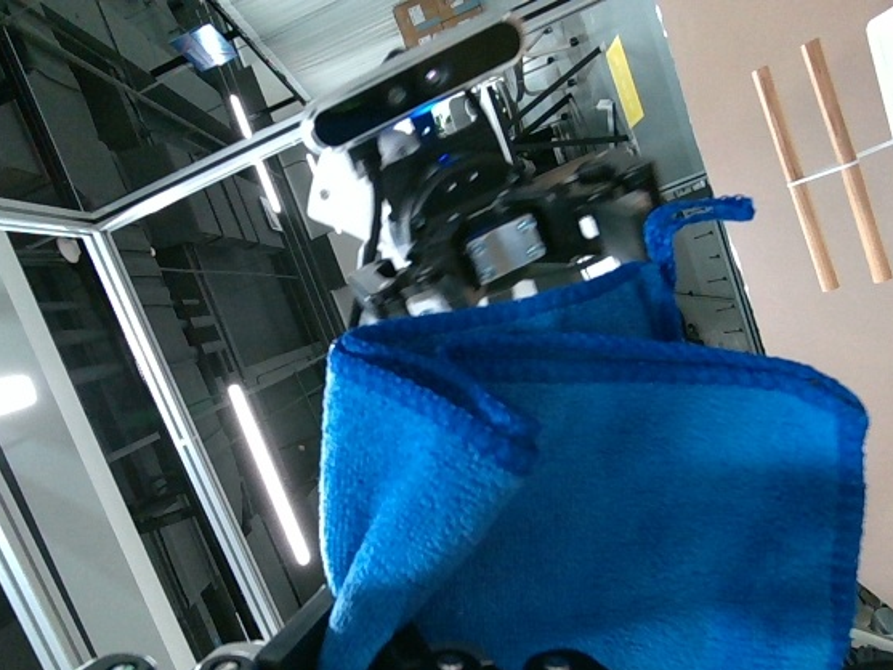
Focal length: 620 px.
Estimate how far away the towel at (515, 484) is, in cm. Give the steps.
Physical span ≈ 12.7 cm
Opposite edges: (321, 484), (863, 484)
Apparent span = 863 - 321 = 542 px
Distance = focal length × physical span / apparent span = 620 × 12.7 / 542 = 14.5 cm
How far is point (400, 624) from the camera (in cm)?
12.3
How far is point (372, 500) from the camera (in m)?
0.132
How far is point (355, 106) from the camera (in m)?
0.270
